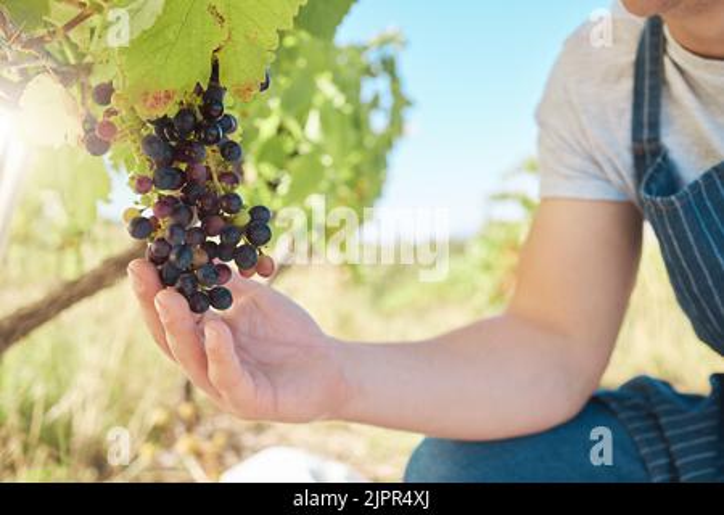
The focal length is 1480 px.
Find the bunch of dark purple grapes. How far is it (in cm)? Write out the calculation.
Pixel: (200, 203)
Endpoints: (197, 87), (209, 306)
Size in pixels = √((209 - 197)² + (306 - 87)²) = 219 px
True size ≈ 15.5 cm
Distance = focal length × true size / size in pixels = 1480 × 15.5 / 219 = 104.7 cm
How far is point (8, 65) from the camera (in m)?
1.077
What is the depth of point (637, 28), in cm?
148.4
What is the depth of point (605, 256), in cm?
147.0
